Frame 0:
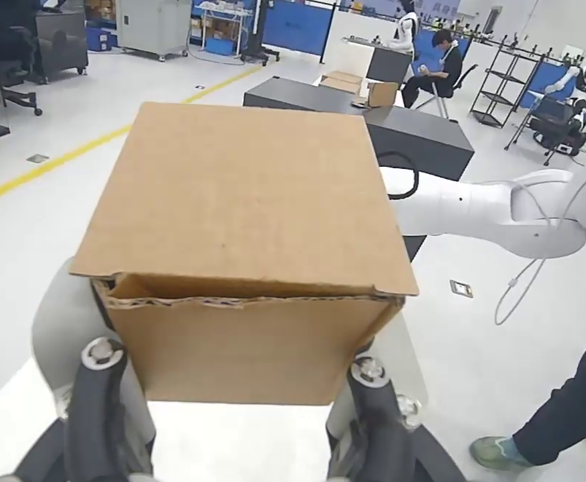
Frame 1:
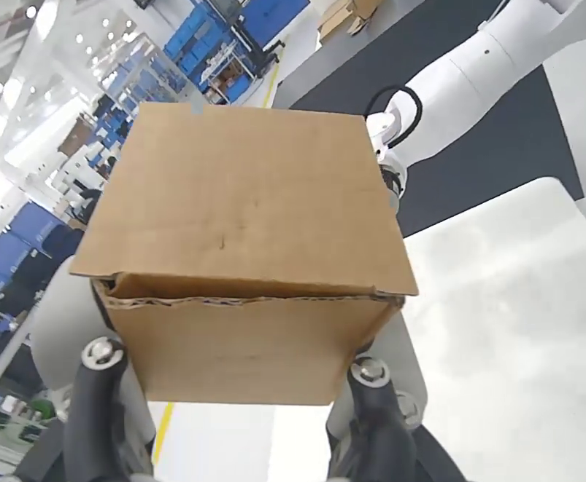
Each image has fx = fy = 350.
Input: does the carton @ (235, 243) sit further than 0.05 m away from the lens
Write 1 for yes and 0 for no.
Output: 1
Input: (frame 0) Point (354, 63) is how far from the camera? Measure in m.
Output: 2.51 m
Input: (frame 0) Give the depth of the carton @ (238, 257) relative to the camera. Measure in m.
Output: 0.08 m
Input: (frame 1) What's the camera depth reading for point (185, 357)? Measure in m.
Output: 0.10 m
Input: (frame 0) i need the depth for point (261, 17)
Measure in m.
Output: 6.55 m
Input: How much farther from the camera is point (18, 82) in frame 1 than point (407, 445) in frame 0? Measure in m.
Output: 6.51 m
